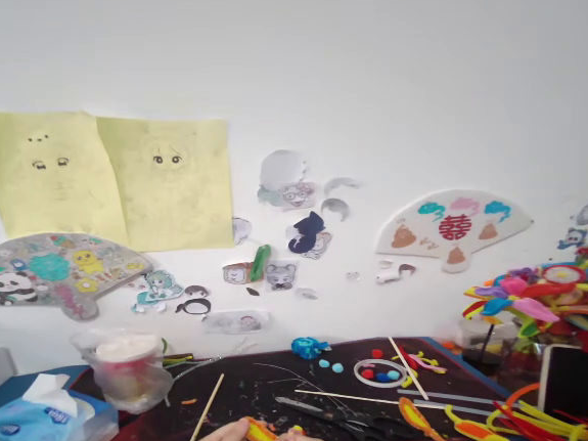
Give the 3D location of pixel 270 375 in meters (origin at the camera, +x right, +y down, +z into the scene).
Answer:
(-0.041, 0.372, 0.528)

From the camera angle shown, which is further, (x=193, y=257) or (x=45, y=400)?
(x=193, y=257)

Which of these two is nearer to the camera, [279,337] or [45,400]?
[45,400]

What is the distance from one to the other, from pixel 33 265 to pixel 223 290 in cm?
36.3

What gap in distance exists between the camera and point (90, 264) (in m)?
0.554

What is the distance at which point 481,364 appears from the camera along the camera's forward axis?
64.4 cm

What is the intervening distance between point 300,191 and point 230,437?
20.45 inches

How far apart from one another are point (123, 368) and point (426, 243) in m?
0.640

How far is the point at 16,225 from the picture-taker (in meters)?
0.533

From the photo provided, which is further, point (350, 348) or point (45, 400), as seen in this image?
point (350, 348)

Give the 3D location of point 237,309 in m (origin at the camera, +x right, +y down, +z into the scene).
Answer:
(-0.116, 0.244, 0.633)

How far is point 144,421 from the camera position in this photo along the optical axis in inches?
15.10

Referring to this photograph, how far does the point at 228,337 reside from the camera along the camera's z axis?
2.085ft

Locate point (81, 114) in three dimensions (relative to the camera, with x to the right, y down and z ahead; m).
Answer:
(-0.344, -0.223, 0.534)

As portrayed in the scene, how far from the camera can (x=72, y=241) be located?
0.547 meters

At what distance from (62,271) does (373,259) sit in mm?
615

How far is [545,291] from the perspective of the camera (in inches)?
19.03

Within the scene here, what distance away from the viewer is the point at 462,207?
2.373ft

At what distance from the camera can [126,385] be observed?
39.7cm

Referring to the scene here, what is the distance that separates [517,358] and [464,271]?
9.93 inches

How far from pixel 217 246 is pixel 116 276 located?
8.23 inches
